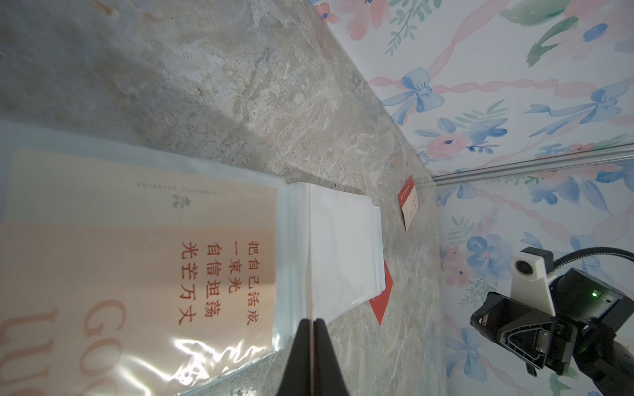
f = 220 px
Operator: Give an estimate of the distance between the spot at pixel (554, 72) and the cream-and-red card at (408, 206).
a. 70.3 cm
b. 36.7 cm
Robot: b. 36.7 cm
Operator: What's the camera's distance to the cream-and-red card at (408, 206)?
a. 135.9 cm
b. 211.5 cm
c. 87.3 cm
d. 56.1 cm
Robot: d. 56.1 cm
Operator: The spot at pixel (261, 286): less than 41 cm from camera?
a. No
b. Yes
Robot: b. Yes
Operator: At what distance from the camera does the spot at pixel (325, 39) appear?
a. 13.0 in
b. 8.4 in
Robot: a. 13.0 in
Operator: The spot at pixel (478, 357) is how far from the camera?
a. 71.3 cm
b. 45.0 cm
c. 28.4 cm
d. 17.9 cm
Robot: a. 71.3 cm
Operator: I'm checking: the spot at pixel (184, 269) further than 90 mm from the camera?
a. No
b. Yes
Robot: b. Yes
